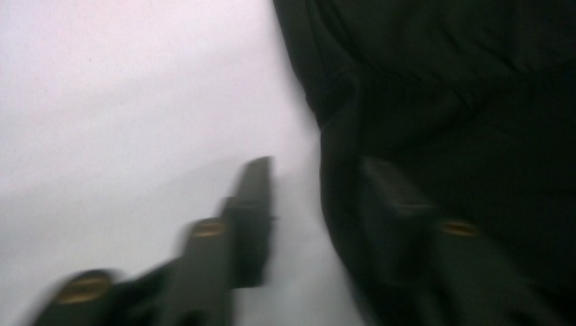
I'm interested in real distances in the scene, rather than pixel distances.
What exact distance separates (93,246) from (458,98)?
164 millimetres

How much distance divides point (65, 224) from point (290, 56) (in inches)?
4.52

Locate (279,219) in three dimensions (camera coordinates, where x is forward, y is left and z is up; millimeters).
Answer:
(113, 3, -22)

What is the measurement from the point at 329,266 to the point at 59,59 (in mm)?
149

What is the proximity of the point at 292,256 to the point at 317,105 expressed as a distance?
6.0 cm

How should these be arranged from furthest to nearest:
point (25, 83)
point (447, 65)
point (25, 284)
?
point (447, 65) → point (25, 83) → point (25, 284)

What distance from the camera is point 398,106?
0.125 metres

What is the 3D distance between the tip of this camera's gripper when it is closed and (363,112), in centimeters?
3.4

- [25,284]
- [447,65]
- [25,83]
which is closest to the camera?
[25,284]

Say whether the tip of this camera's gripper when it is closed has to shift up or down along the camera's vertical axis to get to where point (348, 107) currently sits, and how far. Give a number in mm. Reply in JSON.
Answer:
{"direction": "up", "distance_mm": 28}

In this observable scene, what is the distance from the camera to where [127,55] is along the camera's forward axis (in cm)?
13.9

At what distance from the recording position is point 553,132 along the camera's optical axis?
0.438ft

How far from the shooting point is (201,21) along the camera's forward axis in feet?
0.506

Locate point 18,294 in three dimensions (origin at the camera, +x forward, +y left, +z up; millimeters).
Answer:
(93, 85, -42)

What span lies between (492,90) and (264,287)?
14.4cm

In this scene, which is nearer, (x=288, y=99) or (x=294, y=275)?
(x=294, y=275)

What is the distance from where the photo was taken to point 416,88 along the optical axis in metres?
0.136

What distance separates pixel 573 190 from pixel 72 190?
0.192 m

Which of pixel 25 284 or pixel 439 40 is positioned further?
pixel 439 40

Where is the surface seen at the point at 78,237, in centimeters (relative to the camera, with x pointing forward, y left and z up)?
(10.2, 7.3, -2.6)

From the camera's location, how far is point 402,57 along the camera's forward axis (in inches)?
5.85

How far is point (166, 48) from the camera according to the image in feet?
0.470

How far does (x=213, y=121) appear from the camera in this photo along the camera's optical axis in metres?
0.129

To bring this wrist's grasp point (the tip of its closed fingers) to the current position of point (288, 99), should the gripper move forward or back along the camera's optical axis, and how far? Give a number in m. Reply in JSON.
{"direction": "forward", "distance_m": 0.024}

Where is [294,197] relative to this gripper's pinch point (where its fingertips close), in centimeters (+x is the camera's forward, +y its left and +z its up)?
(0.5, 0.8, -0.7)

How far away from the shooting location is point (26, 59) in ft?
0.431

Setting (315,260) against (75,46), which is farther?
(75,46)
